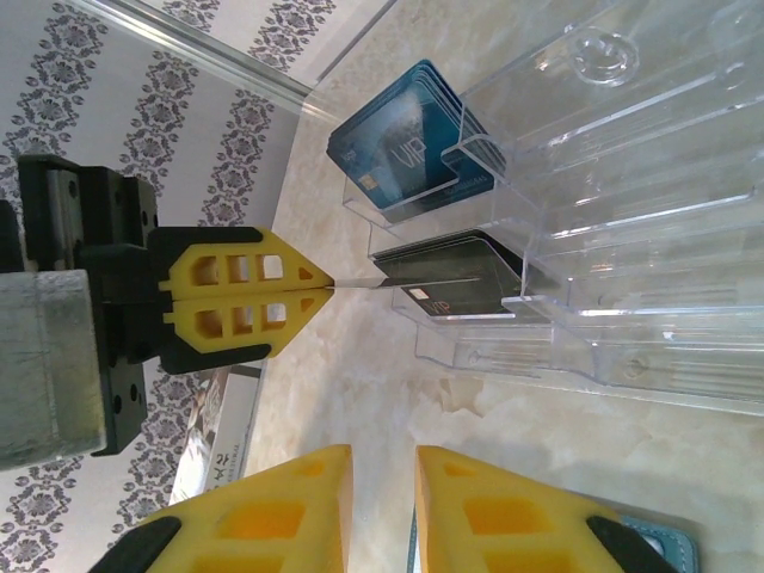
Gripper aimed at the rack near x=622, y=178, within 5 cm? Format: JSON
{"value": false}
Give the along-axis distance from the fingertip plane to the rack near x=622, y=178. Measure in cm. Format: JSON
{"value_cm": 15.7}
